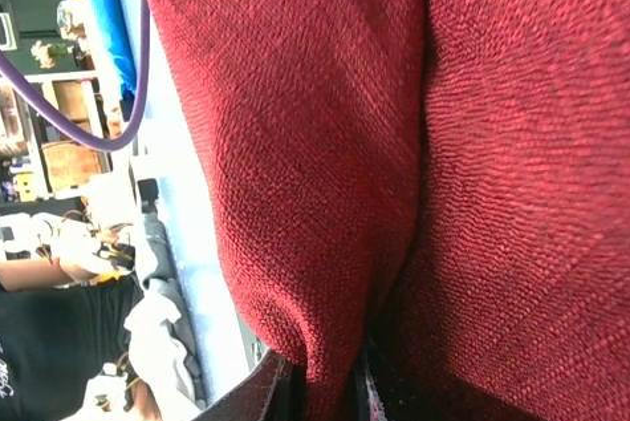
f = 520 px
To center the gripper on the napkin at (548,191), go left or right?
right
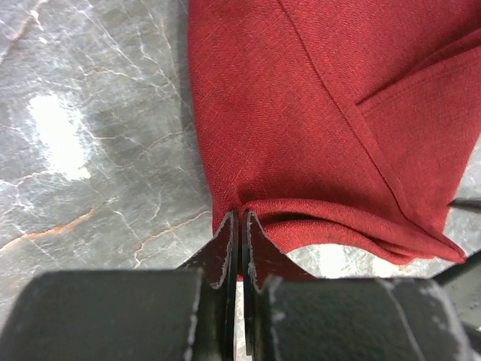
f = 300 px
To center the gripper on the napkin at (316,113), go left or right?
right
